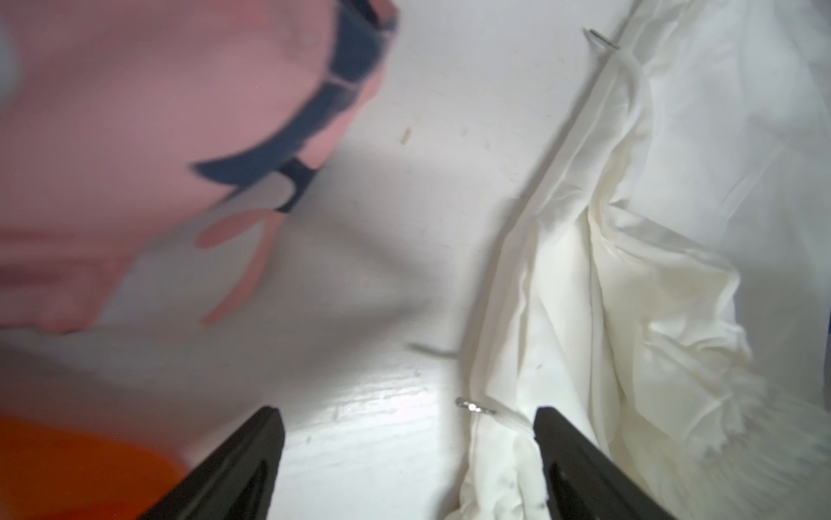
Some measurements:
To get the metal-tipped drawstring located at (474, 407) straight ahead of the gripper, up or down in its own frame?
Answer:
down
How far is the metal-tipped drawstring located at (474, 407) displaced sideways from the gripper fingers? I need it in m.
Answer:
0.029 m to the right
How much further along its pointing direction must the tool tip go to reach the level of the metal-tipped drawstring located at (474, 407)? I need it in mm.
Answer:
approx. 27 mm
